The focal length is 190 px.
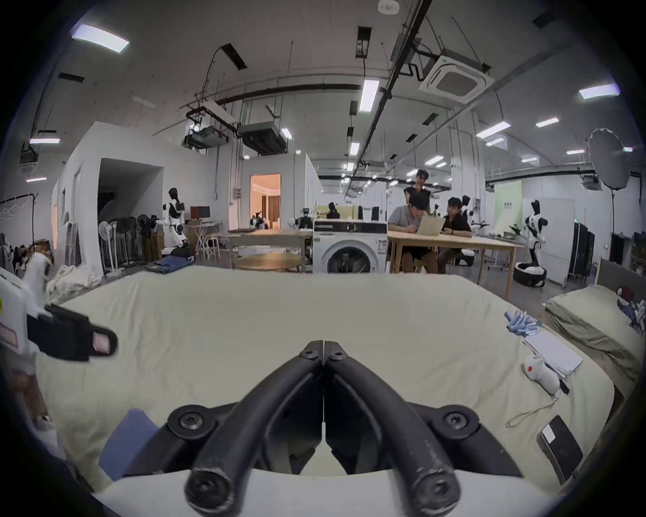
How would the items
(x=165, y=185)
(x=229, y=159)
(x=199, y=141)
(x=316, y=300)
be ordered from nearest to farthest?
1. (x=316, y=300)
2. (x=165, y=185)
3. (x=199, y=141)
4. (x=229, y=159)

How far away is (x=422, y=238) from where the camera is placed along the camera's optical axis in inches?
58.10

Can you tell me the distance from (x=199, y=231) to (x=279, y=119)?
18.765 ft

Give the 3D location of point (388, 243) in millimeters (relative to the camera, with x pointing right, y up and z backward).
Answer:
(570, 128, -1603)

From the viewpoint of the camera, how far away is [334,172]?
8.742 meters

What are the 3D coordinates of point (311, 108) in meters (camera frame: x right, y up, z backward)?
(-0.443, 5.724, -5.851)

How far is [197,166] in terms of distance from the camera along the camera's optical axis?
15.292 feet

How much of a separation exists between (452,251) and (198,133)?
6549 mm

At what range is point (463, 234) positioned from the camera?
6.214 feet

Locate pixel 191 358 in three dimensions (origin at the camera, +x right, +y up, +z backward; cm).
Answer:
(-28.9, -21.9, -31.7)

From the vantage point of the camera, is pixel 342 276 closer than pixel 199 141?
Yes

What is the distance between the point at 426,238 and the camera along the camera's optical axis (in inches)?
58.09

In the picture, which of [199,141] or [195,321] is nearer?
[195,321]

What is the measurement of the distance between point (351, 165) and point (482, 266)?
316.03 inches

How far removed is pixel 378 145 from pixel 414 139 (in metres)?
1.953

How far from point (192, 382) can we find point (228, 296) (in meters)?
0.435

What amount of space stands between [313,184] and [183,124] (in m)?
5.556

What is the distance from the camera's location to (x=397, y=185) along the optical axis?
8015 millimetres

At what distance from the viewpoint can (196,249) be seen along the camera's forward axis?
401.2cm

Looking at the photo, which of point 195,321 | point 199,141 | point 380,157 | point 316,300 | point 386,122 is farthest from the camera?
point 380,157

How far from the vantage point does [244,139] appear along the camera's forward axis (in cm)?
459.2

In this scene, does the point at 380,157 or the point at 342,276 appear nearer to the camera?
the point at 342,276

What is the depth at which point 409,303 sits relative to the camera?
2.112 feet
